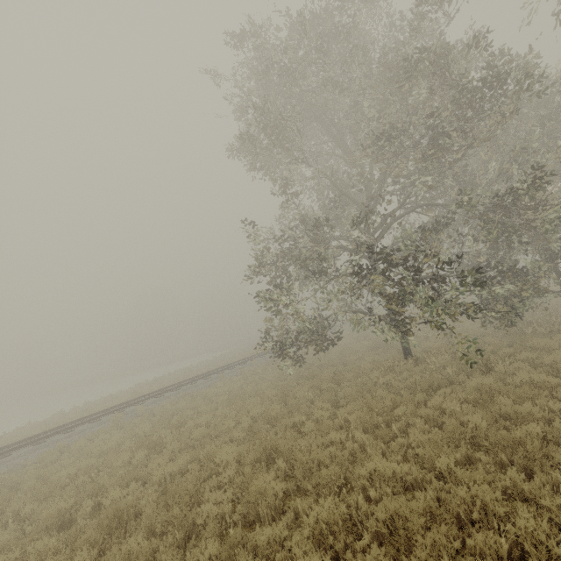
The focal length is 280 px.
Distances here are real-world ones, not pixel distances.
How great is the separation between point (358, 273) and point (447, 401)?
4210mm

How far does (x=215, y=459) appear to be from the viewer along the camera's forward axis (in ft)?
24.9

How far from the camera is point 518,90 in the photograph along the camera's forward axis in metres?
7.71

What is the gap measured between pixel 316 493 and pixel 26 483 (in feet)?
33.9

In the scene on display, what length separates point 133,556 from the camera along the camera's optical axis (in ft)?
16.1

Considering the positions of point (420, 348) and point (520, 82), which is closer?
point (520, 82)

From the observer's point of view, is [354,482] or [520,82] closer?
[354,482]

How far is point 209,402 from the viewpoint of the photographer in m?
14.8

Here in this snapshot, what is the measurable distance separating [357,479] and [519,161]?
13253 mm

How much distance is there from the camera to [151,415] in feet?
48.9

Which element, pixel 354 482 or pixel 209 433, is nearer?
pixel 354 482

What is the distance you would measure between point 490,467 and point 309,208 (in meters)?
15.7

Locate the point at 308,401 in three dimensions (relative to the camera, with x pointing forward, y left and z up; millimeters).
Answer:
(11320, -1150, -4900)

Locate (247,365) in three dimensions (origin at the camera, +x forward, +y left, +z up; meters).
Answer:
(23.59, 2.76, -7.11)

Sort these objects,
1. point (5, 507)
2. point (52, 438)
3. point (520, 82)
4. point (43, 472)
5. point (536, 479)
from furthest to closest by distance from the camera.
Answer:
point (52, 438) > point (43, 472) > point (5, 507) > point (520, 82) > point (536, 479)

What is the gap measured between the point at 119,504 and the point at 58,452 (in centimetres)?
865

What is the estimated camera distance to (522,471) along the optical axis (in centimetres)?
505

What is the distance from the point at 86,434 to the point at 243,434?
10082 mm

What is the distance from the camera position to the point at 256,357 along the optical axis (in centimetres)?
2561

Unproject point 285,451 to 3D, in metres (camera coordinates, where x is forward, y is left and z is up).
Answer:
(7.39, -0.13, -4.52)

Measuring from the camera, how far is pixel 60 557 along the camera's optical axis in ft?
18.1

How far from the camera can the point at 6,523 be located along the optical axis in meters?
7.75

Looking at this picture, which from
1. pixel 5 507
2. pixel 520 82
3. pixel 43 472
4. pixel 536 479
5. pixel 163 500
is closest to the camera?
pixel 536 479
